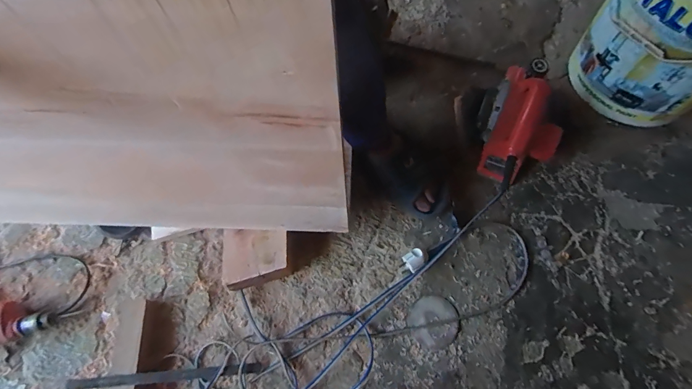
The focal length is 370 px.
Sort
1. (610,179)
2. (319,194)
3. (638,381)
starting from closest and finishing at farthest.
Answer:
1. (319,194)
2. (638,381)
3. (610,179)

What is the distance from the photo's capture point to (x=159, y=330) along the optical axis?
0.677 m

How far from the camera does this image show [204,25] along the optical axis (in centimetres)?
21.7

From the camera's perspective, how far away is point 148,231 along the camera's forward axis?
0.758m

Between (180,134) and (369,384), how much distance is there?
1.688ft

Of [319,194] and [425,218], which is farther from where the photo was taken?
[425,218]

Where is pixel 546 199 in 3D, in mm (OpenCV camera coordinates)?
(407, 9, 745)

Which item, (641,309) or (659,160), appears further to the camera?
(659,160)

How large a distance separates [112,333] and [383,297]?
0.507 metres

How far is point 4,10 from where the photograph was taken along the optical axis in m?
0.210

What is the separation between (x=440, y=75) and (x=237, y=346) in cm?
70.8

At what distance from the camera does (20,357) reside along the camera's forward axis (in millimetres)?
673

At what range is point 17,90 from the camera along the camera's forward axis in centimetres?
28.2

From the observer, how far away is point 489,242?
708 mm

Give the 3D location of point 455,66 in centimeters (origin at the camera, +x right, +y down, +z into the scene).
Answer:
(25.1, -29.4, 84.1)

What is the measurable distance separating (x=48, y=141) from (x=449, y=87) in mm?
734

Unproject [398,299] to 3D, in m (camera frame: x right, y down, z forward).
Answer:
(0.097, 0.193, 0.677)

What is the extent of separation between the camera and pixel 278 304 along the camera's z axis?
69.5 cm

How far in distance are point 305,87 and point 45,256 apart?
772 millimetres

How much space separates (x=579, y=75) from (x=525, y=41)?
0.155 meters

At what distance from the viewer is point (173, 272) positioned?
28.59 inches

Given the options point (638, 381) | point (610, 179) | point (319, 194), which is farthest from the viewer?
point (610, 179)

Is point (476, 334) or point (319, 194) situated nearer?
point (319, 194)
